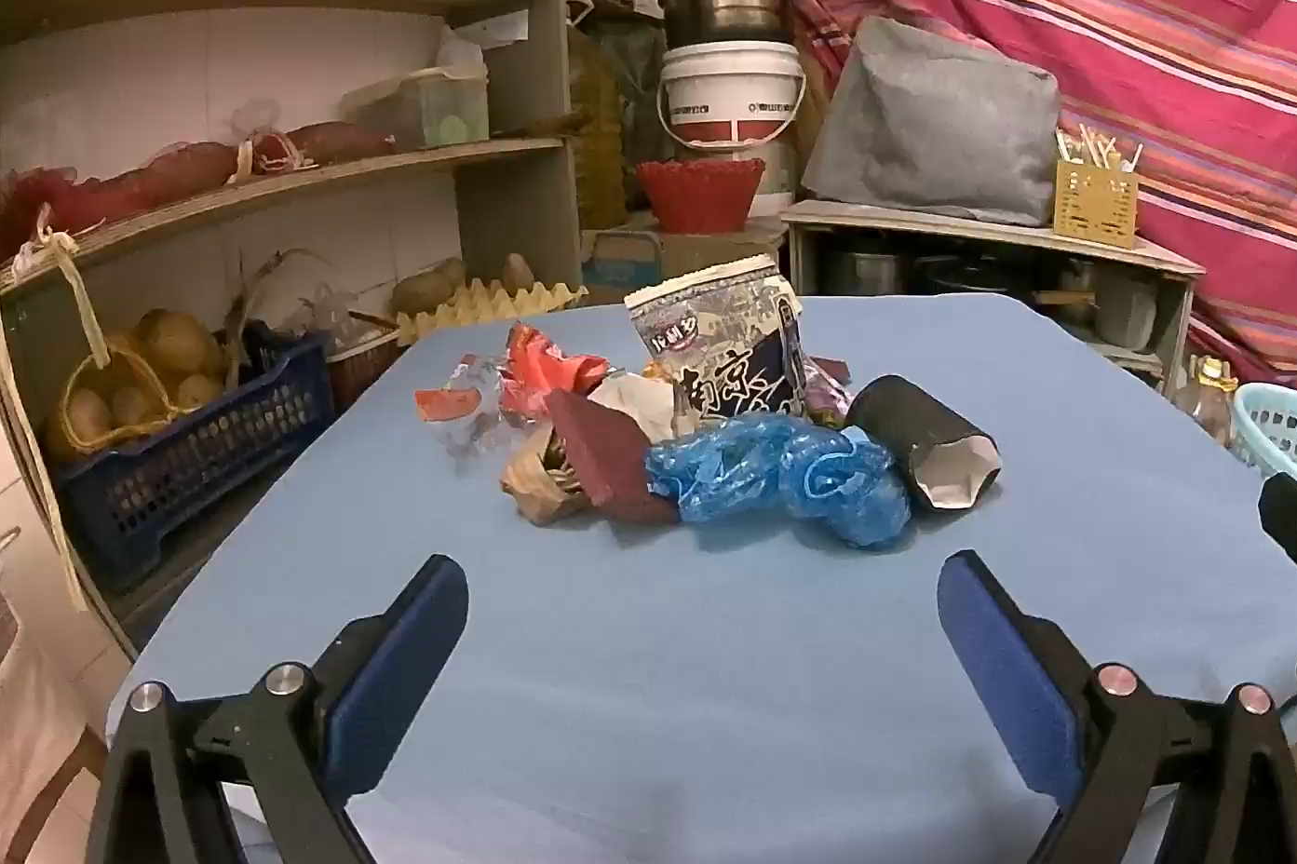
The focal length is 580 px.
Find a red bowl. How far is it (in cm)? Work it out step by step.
Position in the image: (700, 194)
Edges: (648, 199), (755, 193)
Apparent size = sqrt((755 - 648)**2 + (199 - 193)**2) = 107 px
True size ~ 18.5 cm
Depth = focal length * true size / apparent size = 580 * 18.5 / 107 = 100.3 cm
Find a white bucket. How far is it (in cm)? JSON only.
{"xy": [728, 96], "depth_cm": 102.5}
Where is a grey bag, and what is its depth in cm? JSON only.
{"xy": [933, 124], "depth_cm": 86.9}
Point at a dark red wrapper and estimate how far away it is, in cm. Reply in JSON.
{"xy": [598, 450], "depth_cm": 28.5}
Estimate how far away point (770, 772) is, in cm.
16.7
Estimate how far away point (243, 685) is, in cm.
18.0
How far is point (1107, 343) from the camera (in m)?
0.89
